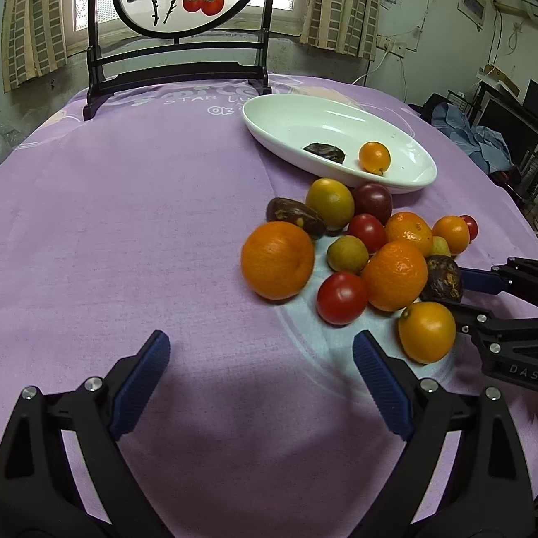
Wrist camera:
Can you tell me if the small orange fruit at column 277, row 258 is too wide for a gripper that opens to 1.9 centimetres? Answer in JSON. -> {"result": true}
Given the dark brown fruit at column 286, row 210, is the white plate at column 286, row 122 down or up from it in the picture? Answer in JSON. -> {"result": "up"}
Compared to the small orange fruit at column 277, row 258, which way vertically is the white plate at column 286, row 122 in the image, down or up? Answer in JSON. -> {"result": "up"}
Would carrying the dark brown fruit at column 286, row 210 to the white plate at column 286, row 122 move it farther from the camera or closer to the camera? Answer in JSON. -> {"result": "farther"}
Depth from the camera, the small orange fruit at column 277, row 258 as reference: is the white plate at column 286, row 122 farther or closer? Answer in JSON. -> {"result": "farther"}
